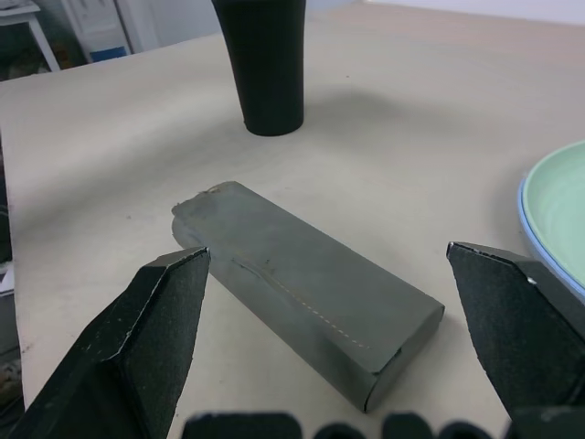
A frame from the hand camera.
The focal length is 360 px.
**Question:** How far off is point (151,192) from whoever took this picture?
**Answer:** 28.0 cm.

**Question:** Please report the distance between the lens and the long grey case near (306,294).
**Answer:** 15.4 cm.

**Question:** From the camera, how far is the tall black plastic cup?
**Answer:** 27.8 cm.

